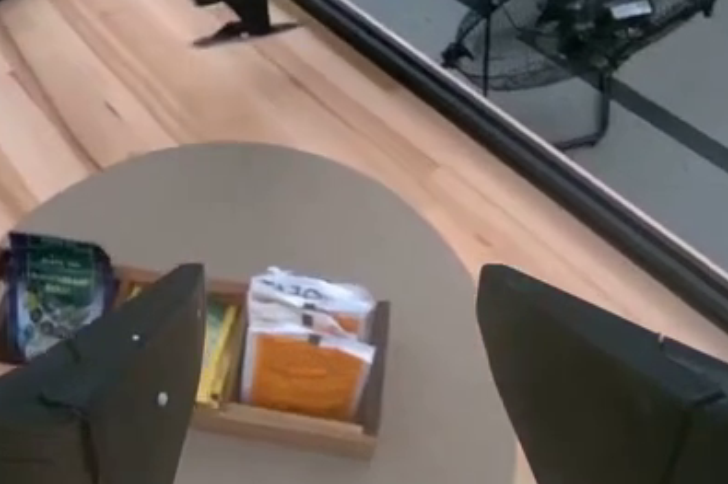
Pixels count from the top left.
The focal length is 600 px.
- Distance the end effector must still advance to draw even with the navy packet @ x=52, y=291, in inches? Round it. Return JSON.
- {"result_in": 9}
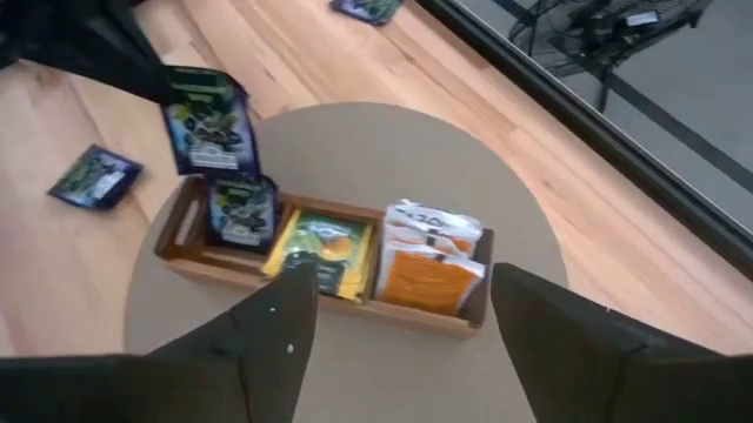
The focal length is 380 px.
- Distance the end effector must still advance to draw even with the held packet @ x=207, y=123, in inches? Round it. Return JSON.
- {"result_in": 6}
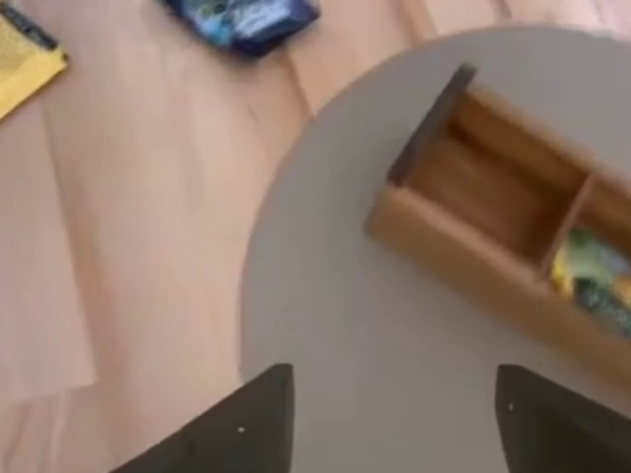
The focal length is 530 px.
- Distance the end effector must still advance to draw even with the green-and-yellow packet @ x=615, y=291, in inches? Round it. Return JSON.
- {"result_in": 5}
